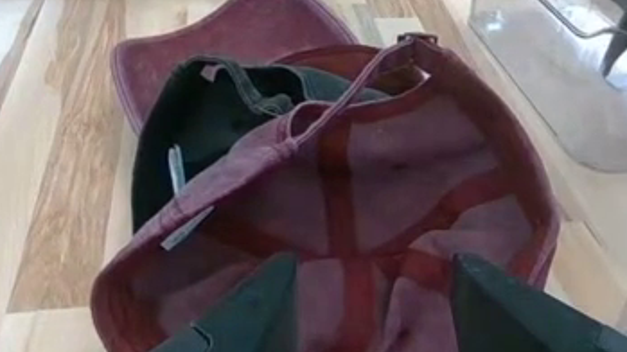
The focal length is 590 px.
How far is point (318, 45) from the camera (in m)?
0.387
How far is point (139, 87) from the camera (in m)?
0.389
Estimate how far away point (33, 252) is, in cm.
33.6
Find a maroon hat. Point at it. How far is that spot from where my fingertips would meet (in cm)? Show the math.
Where the fingertips would meet: pixel (376, 271), depth ≈ 10.9 cm
Maroon hat: pixel (272, 22), depth ≈ 41.0 cm
Forward = object depth - fingertip depth = 41.0 - 10.9 = 30.1 cm
Right of the fingertips ≈ -4.4 cm
Down from the fingertips ≈ -12.3 cm
Total distance = √(forward² + right² + down²) = √(30.1² + (-4.4)² + (-12.3)²) = 32.8 cm
